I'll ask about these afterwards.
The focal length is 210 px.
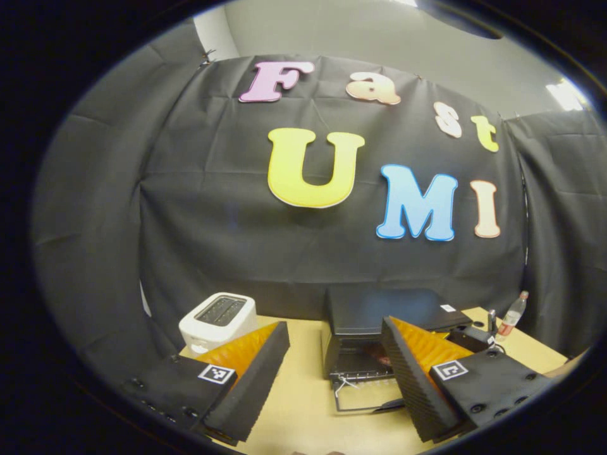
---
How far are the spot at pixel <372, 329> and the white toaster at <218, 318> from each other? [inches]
13.5
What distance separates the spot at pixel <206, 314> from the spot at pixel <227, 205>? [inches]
15.9
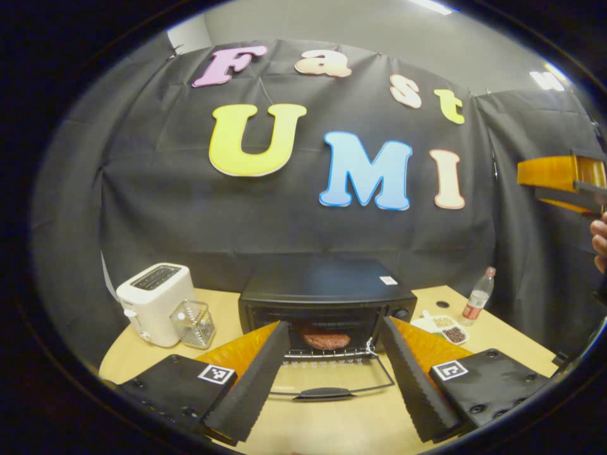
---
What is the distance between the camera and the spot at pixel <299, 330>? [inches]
15.0
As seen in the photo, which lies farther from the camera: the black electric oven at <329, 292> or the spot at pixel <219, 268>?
spot at pixel <219, 268>
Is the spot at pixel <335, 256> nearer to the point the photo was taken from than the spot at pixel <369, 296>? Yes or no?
no
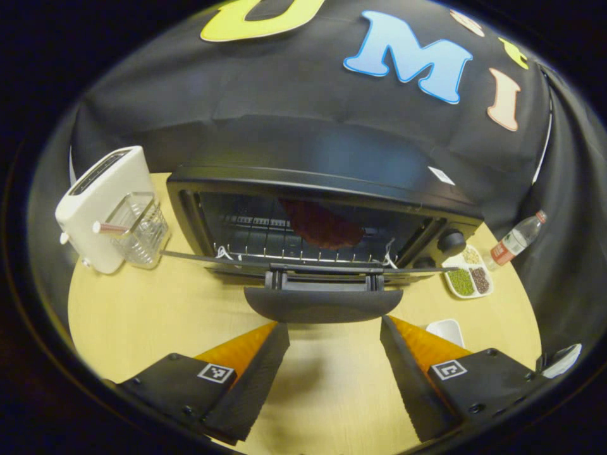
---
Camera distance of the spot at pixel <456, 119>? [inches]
11.7
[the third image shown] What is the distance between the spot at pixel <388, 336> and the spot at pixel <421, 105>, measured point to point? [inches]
17.9
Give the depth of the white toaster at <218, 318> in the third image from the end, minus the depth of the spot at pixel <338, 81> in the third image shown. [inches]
4.8
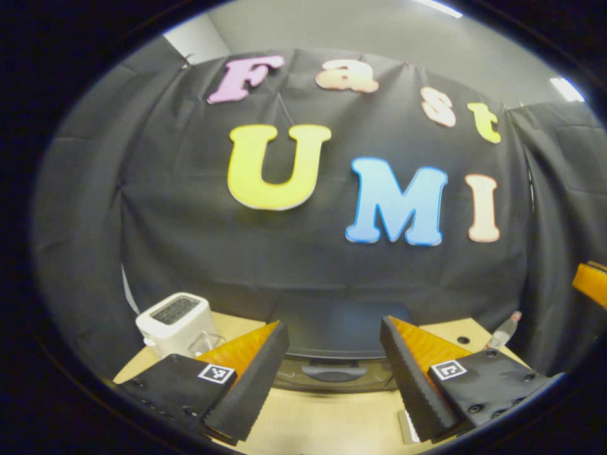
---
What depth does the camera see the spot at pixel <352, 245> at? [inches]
18.8
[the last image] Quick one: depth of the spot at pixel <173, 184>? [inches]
20.3
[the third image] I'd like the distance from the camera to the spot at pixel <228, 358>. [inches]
3.2
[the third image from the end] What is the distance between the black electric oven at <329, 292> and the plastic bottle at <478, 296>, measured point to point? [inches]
17.4
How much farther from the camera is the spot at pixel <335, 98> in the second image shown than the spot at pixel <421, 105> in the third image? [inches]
13.0
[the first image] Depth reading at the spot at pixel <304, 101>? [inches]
25.7
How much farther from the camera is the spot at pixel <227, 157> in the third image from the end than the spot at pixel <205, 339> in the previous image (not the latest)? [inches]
17.6
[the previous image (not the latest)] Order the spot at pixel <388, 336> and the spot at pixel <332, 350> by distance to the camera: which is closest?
spot at pixel <388, 336>
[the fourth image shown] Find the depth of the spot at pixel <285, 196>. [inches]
18.6
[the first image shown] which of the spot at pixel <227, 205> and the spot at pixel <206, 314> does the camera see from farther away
spot at pixel <227, 205>
